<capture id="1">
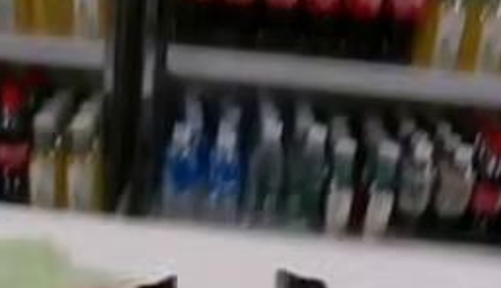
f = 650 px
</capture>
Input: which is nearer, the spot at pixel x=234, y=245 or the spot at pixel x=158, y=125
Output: The spot at pixel x=234, y=245.
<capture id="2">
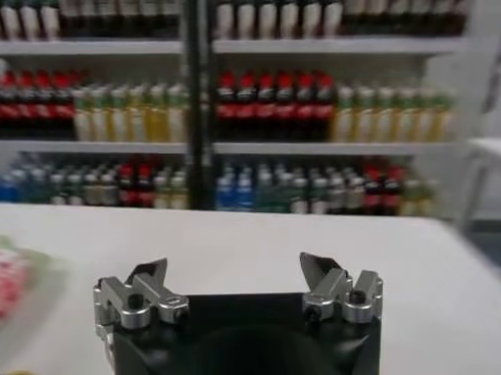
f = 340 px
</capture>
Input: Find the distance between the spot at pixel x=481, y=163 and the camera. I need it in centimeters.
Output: ~110.2 cm.
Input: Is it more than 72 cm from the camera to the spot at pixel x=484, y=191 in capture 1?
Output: Yes.
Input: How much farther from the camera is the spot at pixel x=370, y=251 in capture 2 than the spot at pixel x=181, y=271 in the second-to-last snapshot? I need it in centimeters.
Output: 10.5 cm.
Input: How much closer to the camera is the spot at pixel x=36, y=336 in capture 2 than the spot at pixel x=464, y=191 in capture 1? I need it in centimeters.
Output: 87.1 cm.
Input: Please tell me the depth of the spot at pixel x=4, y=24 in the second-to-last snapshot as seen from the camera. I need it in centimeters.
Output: ~109.7 cm.
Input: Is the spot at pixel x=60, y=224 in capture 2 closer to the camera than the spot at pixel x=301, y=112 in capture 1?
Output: Yes.
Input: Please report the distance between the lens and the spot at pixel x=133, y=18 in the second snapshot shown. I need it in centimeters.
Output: ~116.6 cm.
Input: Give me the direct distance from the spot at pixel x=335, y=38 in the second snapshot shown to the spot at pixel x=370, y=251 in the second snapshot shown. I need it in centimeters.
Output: ~93.7 cm.
